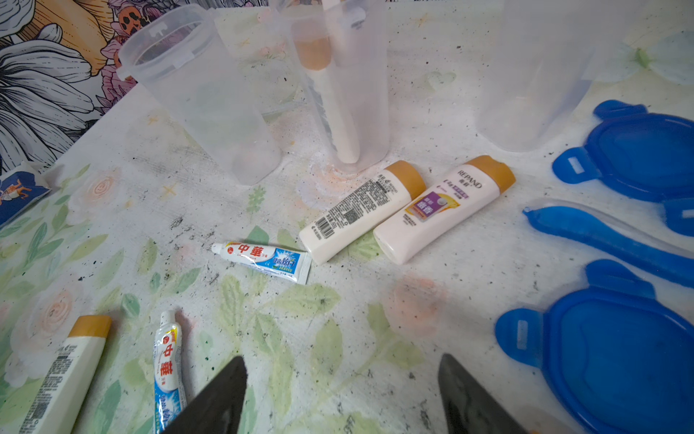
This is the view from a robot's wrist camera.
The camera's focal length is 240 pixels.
Query: How wide is the white bottle @ [483, 178] where the fingers would close on it?
Result: 0.034 m
Query: Let me know the length of the white bottle @ [483, 178].
Result: 0.120 m
